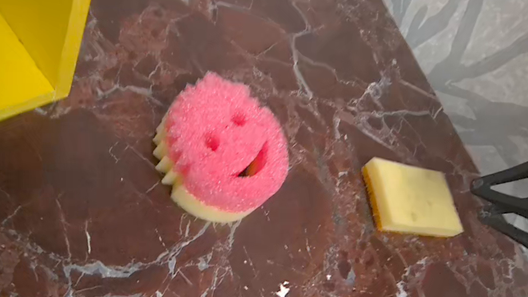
If x increases rightward in the image, is the image x of the yellow sponge at x=409, y=191 minus the image x of the pink smiley sponge at x=222, y=151 positive or negative? -> positive
Which way should the camera pan to push the yellow sponge at x=409, y=191 further from the centre of the view, left or right? -> left
